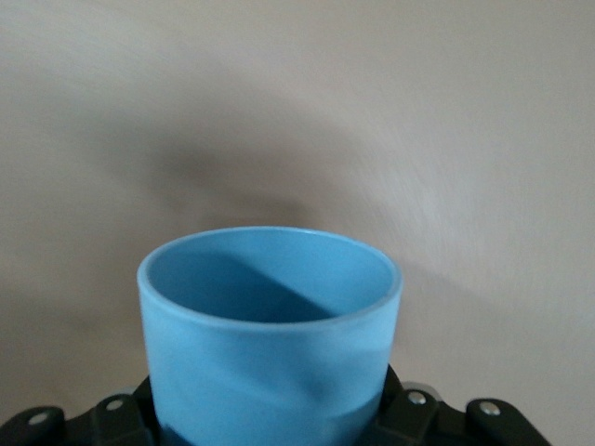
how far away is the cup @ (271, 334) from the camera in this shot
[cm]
8.0 cm

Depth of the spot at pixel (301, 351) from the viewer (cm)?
8.2 cm

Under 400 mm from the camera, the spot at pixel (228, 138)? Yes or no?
yes

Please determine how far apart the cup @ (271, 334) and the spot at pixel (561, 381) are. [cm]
19.3 cm

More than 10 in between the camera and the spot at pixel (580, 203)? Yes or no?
no

